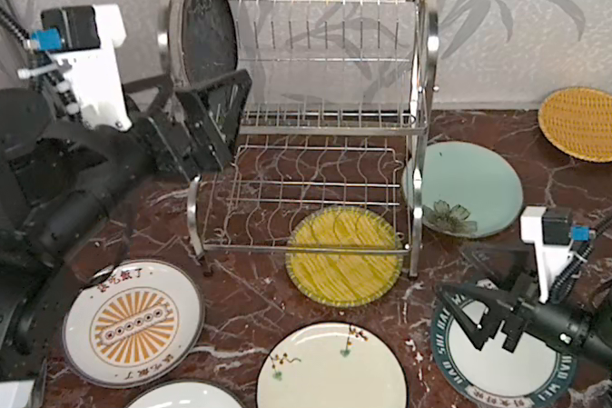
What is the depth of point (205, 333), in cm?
95.4
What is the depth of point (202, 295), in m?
0.986
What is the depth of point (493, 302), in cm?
65.8
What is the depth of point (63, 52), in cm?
47.1
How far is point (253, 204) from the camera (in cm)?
112.0
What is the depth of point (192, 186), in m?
0.948
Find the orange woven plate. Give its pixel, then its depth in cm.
(594, 127), 121.5 cm
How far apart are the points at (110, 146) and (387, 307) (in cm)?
59.9
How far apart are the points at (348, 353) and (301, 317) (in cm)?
9.3
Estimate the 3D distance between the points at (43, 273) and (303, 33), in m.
0.802
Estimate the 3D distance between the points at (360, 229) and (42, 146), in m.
0.707
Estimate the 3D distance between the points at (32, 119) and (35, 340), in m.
0.136
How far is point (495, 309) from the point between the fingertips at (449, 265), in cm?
9.8
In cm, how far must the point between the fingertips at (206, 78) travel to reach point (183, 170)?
11.1
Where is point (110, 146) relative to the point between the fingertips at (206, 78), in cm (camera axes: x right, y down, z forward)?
-5.2, 6.2, -9.1
